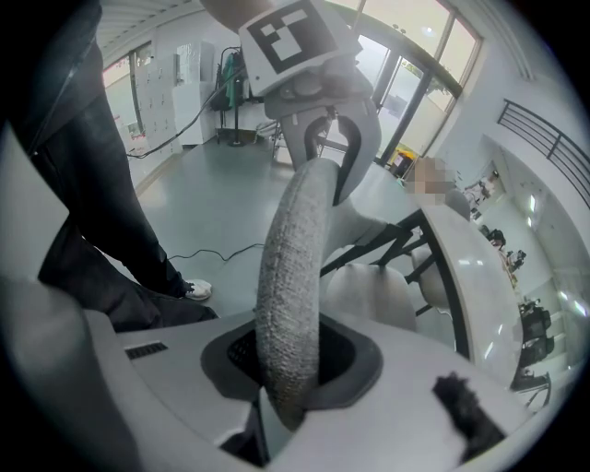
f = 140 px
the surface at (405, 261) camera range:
4 feet
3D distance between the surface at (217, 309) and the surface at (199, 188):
4 feet
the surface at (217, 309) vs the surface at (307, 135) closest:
the surface at (307, 135)
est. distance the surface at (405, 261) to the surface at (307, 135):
6 feet
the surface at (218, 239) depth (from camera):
3 feet
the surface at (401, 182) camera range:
9 feet
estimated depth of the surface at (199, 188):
4 feet
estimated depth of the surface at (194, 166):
5 feet
